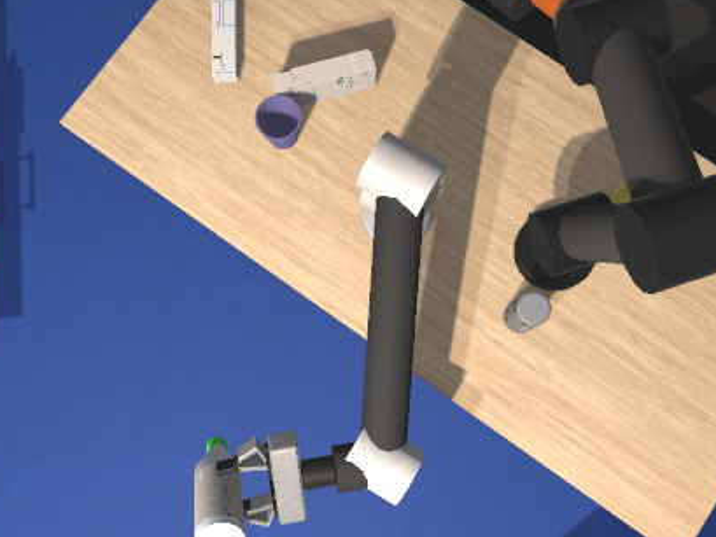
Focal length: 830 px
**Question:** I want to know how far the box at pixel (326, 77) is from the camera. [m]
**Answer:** 1.38

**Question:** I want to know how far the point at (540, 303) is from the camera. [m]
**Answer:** 1.27

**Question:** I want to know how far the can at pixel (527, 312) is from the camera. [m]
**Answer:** 1.27

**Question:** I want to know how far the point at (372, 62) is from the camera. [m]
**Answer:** 1.38

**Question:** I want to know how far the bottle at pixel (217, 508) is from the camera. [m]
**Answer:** 1.11

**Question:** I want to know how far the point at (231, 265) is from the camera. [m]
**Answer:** 2.23

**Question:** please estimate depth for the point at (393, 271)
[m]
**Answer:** 1.15

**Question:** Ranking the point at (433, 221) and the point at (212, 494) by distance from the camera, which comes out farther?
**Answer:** point at (433, 221)

